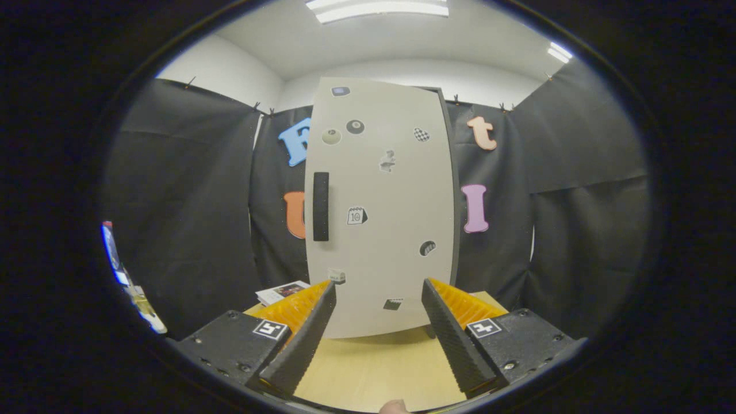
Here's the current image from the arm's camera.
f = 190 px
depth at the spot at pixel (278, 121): 1.048 meters
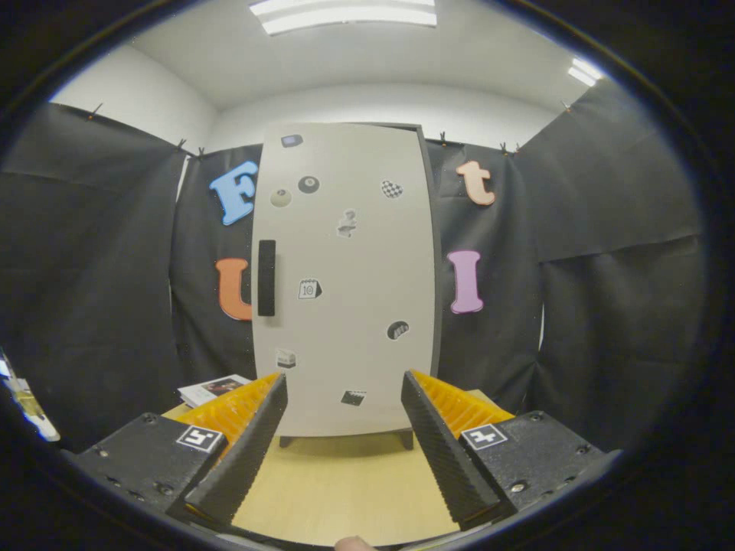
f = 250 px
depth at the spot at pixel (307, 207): 0.386 meters
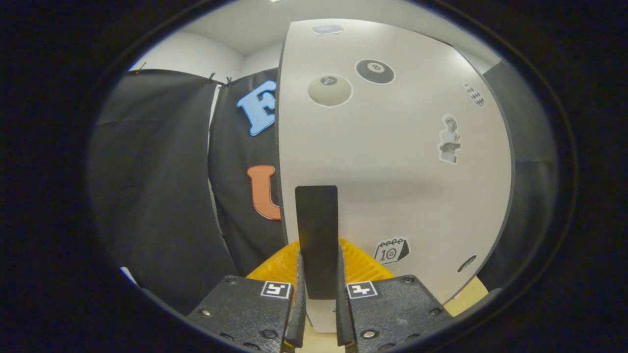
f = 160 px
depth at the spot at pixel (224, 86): 0.810 meters
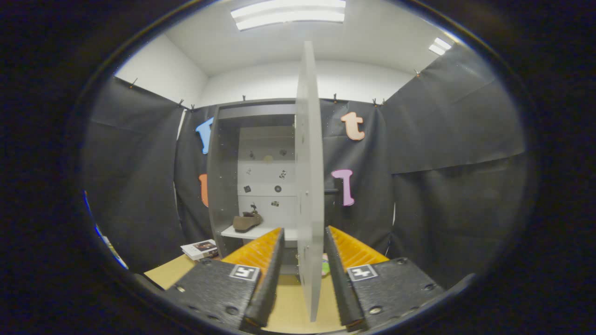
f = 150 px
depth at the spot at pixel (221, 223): 0.543 meters
